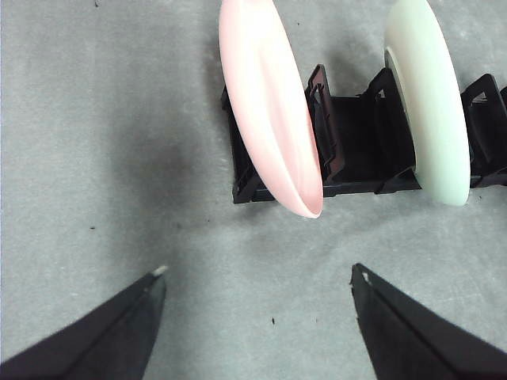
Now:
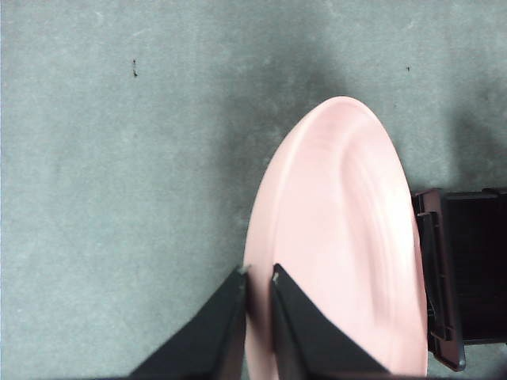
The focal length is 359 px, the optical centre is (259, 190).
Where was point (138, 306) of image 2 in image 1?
[101, 169]
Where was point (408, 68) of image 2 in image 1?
[298, 23]
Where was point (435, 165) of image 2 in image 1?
hidden
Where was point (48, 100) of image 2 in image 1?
[18, 15]
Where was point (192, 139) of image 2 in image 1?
[143, 52]
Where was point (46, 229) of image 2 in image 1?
[14, 109]
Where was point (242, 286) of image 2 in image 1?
on the gripper
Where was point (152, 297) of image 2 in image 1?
[113, 162]
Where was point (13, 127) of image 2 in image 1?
out of view
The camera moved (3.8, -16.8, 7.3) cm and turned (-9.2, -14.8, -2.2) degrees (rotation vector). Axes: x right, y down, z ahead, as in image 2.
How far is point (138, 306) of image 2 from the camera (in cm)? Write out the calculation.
Same point in image 1: (101, 169)
Lens distortion: small
Corrected for the turn = (101, 169) rotated by (9.2, 14.8, 2.2) degrees = (202, 110)
Disparity in y = 110 - 306 = -196 px
Pixels from centre = 110 - 190 = -80 px
Depth = (focal length * move down - pixels from centre * move ahead) / disparity = (359 * (-16.8) - (-80) * 7.3) / (-196) = (-6031.2 - (-584)) / (-196) = -5447.2 / (-196) = 27.8 cm
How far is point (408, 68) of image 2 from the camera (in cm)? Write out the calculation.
Same point in image 1: (298, 23)
Lens distortion: small
Corrected for the turn = (298, 23) rotated by (9.2, 14.8, 2.2) degrees = (415, -66)
Disparity in y = -66 - 68 = -134 px
Pixels from centre = -66 - 190 = -256 px
Depth = (focal length * move down - pixels from centre * move ahead) / disparity = (359 * (-16.8) - (-256) * 7.3) / (-134) = (-6031.2 - (-1868.8)) / (-134) = -4162.4 / (-134) = 31.1 cm
